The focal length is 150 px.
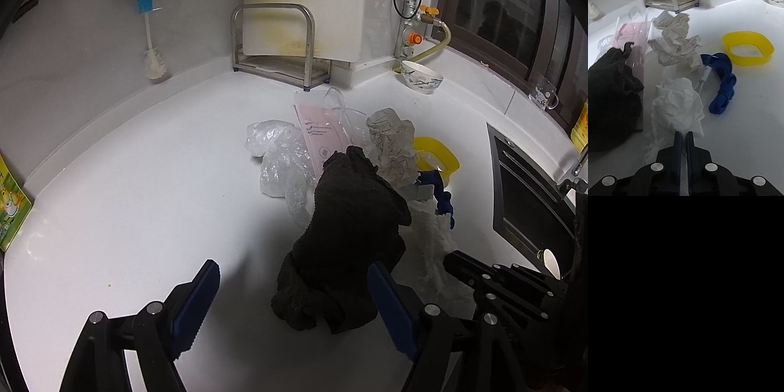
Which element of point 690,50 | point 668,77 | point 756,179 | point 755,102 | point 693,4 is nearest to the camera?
point 756,179

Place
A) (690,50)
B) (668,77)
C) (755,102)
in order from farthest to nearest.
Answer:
(668,77), (690,50), (755,102)

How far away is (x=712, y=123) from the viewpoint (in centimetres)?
14.8

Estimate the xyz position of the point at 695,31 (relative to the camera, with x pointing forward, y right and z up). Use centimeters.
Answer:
(27.9, 1.8, 13.0)

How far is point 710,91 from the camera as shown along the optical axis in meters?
0.174

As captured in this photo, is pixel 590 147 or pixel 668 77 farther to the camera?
pixel 668 77

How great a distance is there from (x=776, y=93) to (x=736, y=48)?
0.099 meters

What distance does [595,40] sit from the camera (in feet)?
1.245

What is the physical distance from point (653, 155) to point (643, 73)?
0.096 metres

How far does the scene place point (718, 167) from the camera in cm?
7.6

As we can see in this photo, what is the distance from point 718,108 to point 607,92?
0.357 ft

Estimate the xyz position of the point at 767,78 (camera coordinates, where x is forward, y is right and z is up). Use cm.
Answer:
(17.3, 10.3, 2.5)

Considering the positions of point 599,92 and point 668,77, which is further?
point 668,77

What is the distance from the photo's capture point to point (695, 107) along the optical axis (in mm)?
135

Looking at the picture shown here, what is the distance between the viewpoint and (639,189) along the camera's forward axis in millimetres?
59

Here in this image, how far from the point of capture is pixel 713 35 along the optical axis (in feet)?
0.840

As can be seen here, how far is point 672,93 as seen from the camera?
13.5 cm

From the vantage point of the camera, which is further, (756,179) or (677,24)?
(677,24)

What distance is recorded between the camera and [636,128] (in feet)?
0.513

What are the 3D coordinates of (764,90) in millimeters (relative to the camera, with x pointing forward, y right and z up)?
(161, 91, 9)

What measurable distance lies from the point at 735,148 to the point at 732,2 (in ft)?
1.432

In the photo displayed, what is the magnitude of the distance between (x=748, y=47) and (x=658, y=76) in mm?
146

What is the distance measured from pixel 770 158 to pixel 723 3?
0.419 metres
